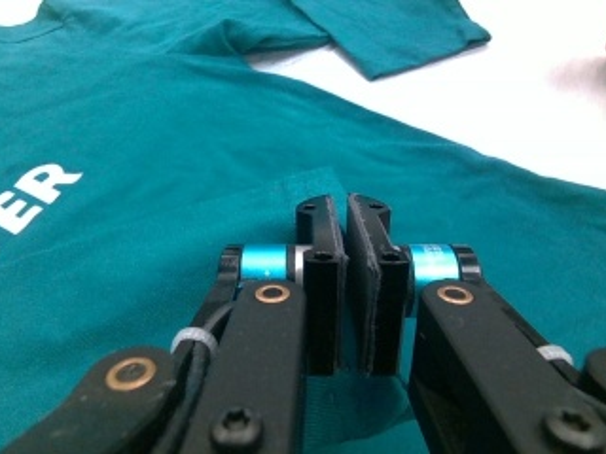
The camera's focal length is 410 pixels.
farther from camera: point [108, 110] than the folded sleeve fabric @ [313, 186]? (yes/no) yes
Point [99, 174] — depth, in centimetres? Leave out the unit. 19.5
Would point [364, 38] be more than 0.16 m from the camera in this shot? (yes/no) yes
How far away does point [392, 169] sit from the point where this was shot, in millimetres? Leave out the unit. 203
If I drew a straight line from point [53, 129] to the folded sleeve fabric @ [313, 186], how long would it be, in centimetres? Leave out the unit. 14.0
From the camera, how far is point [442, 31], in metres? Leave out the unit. 0.283
